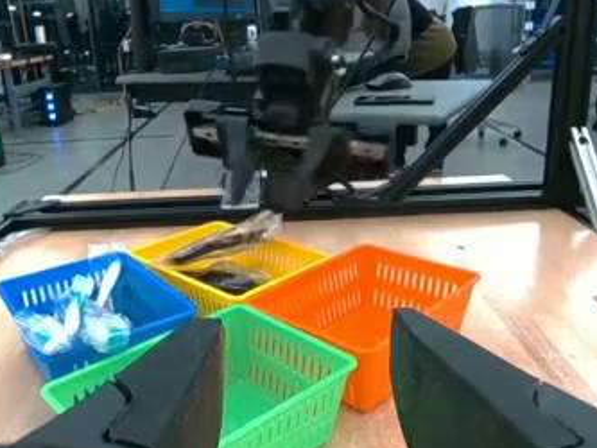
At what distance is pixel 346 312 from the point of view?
514mm

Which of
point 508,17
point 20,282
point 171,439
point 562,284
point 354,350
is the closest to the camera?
point 171,439

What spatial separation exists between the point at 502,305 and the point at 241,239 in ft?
0.810

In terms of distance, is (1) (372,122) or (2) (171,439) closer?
(2) (171,439)

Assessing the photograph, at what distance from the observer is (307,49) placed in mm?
467

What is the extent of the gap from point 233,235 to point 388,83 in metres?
1.007

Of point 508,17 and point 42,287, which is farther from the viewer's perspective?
point 508,17

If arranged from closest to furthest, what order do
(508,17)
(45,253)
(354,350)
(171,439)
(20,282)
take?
(171,439) < (354,350) < (20,282) < (45,253) < (508,17)

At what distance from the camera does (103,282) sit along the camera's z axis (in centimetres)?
48.6

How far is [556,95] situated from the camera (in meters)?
0.768

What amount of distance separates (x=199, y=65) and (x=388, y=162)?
0.907 meters

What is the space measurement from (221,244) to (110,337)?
0.692 ft

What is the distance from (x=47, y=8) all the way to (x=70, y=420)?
502.5 cm

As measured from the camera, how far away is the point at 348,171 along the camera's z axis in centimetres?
52.9

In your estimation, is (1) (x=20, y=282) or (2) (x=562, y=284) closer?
(1) (x=20, y=282)

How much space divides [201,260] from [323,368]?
0.212 metres

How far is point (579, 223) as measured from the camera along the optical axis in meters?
0.734

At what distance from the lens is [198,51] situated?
50.96 inches

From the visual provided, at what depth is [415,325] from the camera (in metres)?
0.098

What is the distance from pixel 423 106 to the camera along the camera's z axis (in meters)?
1.224

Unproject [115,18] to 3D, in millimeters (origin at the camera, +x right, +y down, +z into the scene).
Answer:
(-1455, -1627, 4490)

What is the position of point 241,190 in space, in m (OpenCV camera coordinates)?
(-0.049, -0.028, 0.485)

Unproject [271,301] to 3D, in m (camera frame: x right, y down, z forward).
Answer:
(-0.022, 0.060, 0.448)
